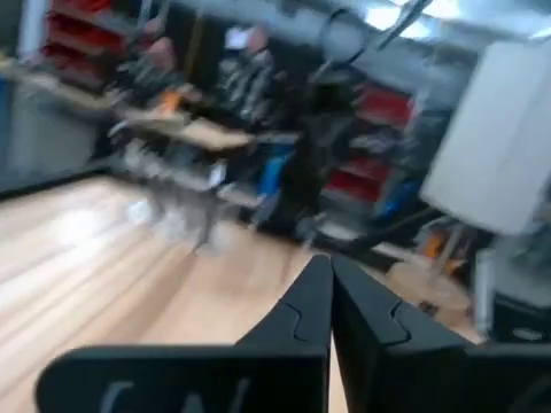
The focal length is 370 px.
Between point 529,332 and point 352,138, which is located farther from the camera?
point 529,332

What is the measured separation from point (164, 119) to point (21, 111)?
4.014ft

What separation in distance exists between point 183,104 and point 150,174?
6.254 feet

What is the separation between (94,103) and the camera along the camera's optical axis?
1.914 metres

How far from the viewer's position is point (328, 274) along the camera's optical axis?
0.089 meters

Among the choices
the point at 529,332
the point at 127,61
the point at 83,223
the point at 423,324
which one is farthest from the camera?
the point at 127,61

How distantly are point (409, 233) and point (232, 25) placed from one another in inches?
153.01

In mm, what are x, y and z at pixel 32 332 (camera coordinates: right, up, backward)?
(-203, -106, -320)

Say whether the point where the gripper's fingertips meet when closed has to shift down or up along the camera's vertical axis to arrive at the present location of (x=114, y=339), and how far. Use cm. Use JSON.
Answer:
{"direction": "down", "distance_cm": 9.9}

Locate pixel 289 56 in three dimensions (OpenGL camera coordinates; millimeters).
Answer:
(158, 1598, -3970)

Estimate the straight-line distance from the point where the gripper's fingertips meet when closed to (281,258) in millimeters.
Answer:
517

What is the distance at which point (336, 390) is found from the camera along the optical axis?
0.357 meters

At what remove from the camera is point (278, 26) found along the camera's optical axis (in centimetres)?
396.3

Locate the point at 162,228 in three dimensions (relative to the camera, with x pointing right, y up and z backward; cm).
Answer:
(-17.5, -3.5, -58.9)

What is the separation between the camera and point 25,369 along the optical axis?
28.4 cm

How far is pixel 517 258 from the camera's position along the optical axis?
3803 mm

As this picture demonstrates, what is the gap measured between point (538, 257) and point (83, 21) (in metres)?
5.403

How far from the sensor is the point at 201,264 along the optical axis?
0.522 metres

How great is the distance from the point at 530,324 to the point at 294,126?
0.608m

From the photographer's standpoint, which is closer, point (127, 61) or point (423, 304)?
point (423, 304)

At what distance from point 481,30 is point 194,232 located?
413.9cm

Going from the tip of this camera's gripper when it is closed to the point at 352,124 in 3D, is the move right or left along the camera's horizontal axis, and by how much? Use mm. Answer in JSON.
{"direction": "right", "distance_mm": 83}

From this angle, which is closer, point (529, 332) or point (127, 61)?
point (529, 332)

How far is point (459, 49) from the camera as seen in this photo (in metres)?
3.862

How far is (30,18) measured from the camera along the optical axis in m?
4.043

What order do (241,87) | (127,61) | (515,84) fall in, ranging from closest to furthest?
1. (515,84)
2. (127,61)
3. (241,87)

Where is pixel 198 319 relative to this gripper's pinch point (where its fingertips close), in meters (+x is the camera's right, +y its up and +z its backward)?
(-0.099, -0.101, -0.292)
